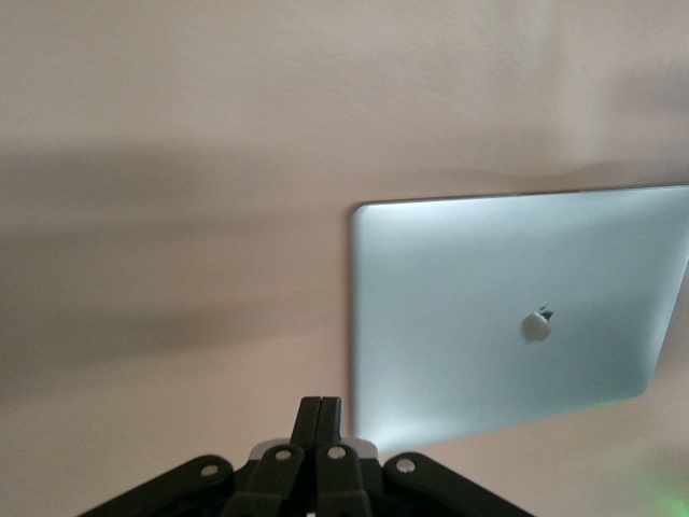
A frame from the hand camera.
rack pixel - rack not found
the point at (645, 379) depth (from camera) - 42.1 centimeters
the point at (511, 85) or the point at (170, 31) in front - the point at (170, 31)
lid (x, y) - (518, 323)
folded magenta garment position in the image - not found
